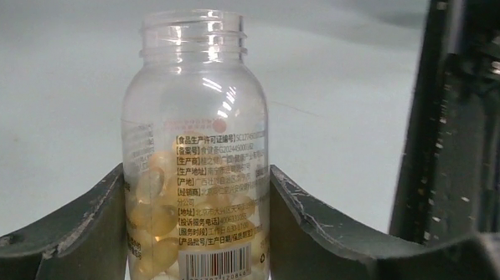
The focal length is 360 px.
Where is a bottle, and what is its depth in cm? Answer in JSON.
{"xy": [194, 108], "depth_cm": 10.9}
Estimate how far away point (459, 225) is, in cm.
35.9
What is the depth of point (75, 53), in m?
0.52
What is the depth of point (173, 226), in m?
0.11
